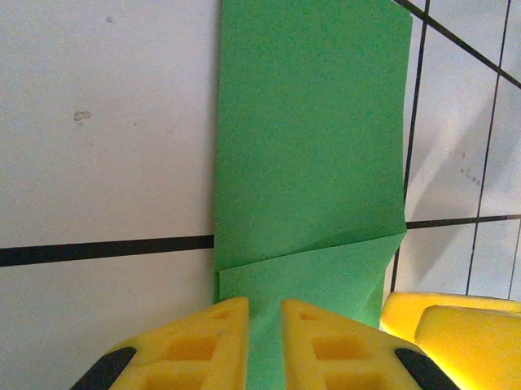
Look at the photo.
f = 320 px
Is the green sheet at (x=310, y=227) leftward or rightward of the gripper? Right.
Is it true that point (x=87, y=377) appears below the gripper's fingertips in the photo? Yep.
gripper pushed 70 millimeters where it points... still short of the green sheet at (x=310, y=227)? Nope.
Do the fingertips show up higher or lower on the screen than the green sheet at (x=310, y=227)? Lower.
